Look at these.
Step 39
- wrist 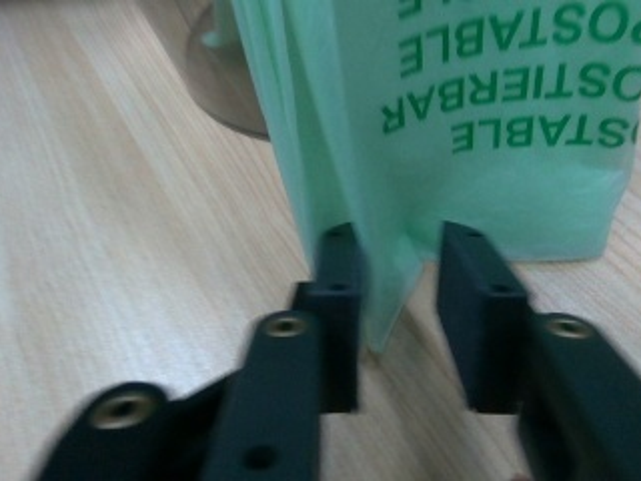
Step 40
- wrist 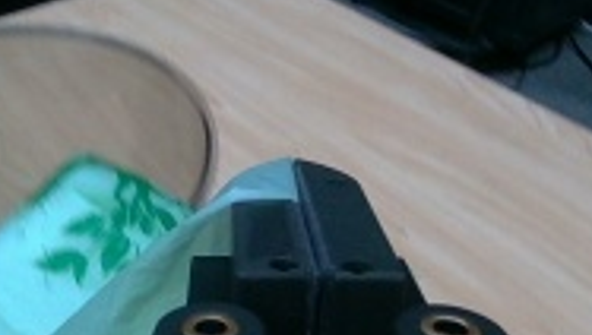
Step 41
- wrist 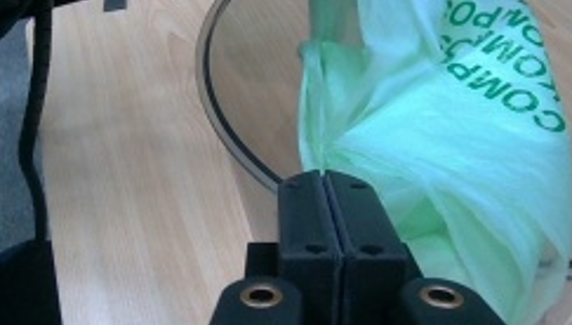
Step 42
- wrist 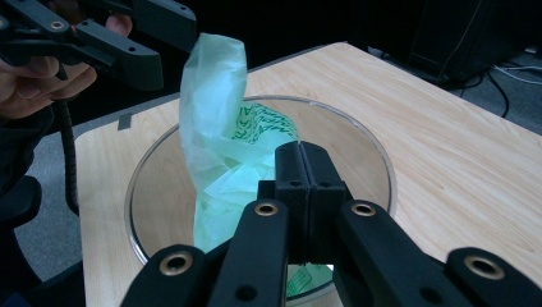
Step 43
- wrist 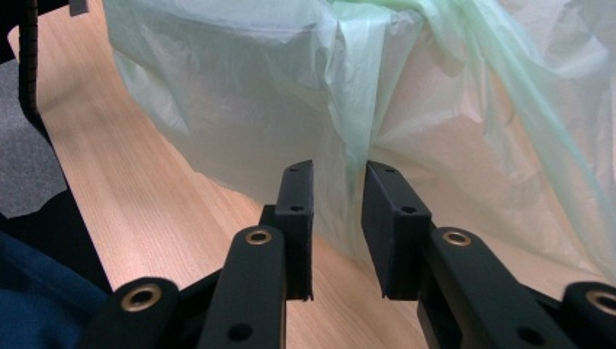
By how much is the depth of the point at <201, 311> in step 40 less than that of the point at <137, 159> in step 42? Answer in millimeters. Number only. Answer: 355
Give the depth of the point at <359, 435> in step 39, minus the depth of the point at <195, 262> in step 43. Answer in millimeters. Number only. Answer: -109
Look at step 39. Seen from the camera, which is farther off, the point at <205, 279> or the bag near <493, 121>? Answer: point at <205, 279>
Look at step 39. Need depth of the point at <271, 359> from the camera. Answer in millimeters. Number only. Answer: 63
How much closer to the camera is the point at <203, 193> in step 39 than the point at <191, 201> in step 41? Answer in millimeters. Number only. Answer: 163
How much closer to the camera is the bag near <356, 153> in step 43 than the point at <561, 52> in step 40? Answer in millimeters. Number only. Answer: 1785
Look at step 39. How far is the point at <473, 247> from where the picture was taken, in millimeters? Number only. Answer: 84
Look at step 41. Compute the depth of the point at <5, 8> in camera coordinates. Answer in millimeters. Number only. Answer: 236
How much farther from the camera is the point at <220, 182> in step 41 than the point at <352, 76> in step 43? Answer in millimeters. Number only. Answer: 230
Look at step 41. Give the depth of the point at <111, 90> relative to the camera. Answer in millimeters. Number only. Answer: 402
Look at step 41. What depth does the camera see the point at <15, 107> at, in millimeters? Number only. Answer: 1342
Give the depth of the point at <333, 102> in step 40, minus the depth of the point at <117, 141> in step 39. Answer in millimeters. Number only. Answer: 353
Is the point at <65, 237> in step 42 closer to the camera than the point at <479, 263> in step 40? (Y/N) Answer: N.
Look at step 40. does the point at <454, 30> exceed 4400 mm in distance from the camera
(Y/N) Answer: N.
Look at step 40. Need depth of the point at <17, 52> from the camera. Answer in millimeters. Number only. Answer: 277
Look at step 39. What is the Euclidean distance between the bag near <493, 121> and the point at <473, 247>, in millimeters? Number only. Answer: 41
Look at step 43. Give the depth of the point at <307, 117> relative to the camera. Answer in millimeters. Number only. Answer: 121
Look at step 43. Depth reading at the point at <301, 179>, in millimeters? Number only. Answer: 93
